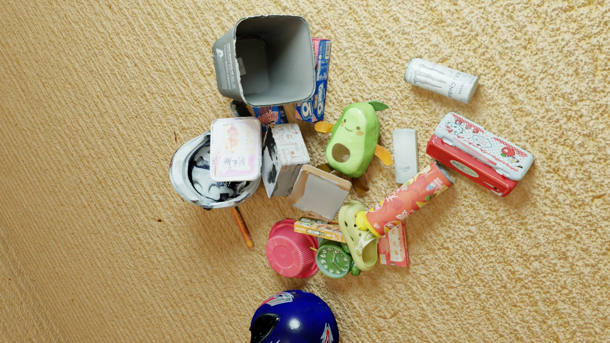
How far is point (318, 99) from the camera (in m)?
1.075
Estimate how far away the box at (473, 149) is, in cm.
94.1
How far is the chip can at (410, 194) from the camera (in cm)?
101.7
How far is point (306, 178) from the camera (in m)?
1.056
